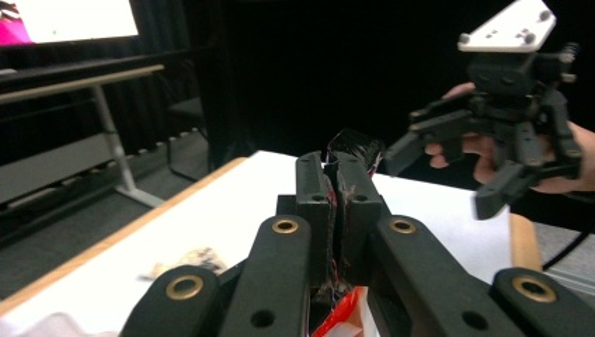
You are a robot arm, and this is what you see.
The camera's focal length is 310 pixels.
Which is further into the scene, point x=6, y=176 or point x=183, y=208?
Point x=6, y=176

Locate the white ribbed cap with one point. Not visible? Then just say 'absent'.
absent

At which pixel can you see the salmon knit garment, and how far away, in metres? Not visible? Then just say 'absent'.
absent

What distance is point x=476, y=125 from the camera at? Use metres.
~0.26 m

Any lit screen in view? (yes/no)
Yes

